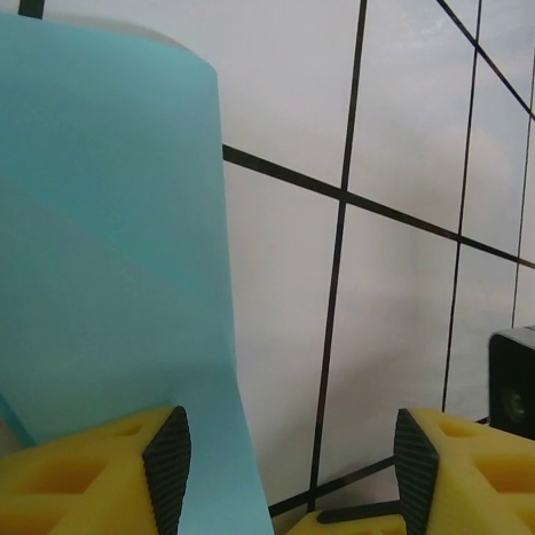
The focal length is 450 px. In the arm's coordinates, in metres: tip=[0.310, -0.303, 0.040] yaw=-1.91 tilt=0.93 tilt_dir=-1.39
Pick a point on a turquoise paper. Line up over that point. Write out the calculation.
Turquoise paper: pixel (75, 251)
Spot straight below the gripper: (200, 395)
Offset right in the picture ≈ -0.030 m
Offset up in the picture ≈ 0.037 m
Picture right, in the arm's axes = (cos(yaw), sin(yaw)) = (cos(-1.91), sin(-1.91)) = (-0.333, -0.943)
Picture up, in the arm's axes = (-sin(yaw), cos(yaw)) = (0.943, -0.333)
Move = offset right × picture right + offset up × picture up = -0.030 × (-0.333, -0.943) + 0.037 × (0.943, -0.333) = (0.045, 0.016) m
Goal = tip + move = (0.310, -0.303) + (0.045, 0.016) = (0.355, -0.287) m
Distance to move = √(0.045² + 0.016²) = 0.048 m
Lined up before moving (within 0.02 m)? 0.048 ≥ 0.02, so no
